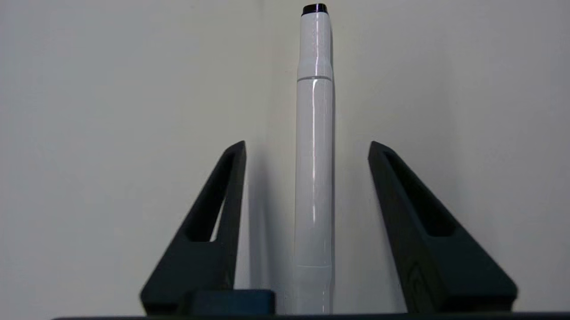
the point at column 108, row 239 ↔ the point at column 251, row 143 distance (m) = 0.10
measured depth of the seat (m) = Seat not visible.
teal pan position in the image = Teal pan not found.
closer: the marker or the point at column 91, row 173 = marker
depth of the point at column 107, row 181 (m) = 0.17
